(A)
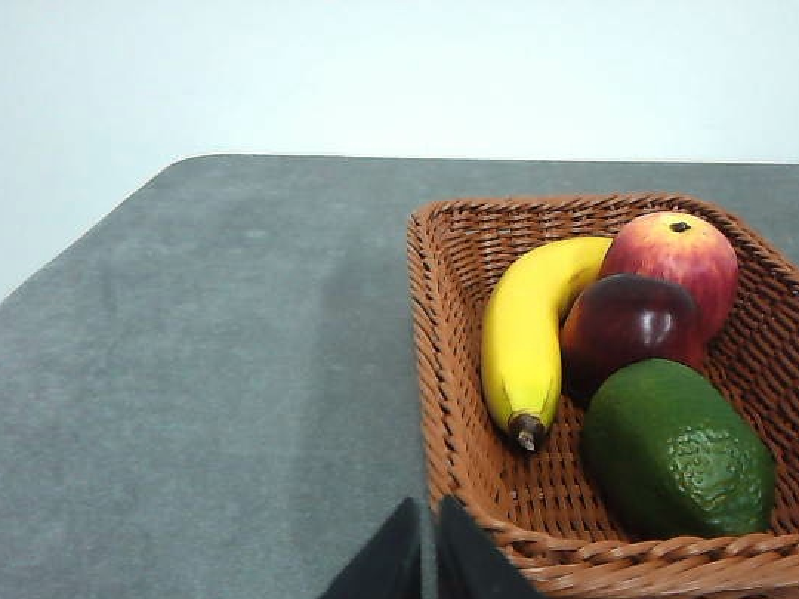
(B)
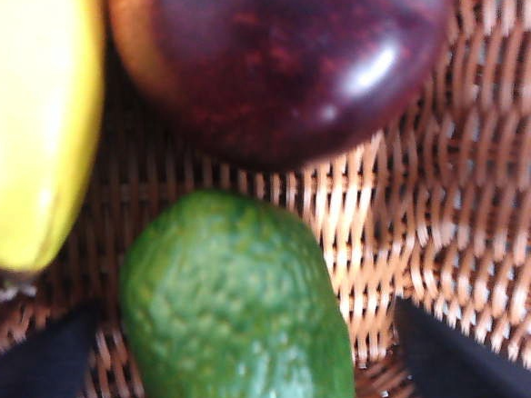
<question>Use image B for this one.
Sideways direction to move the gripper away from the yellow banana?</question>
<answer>right</answer>
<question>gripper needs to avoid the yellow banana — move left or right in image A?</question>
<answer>left</answer>
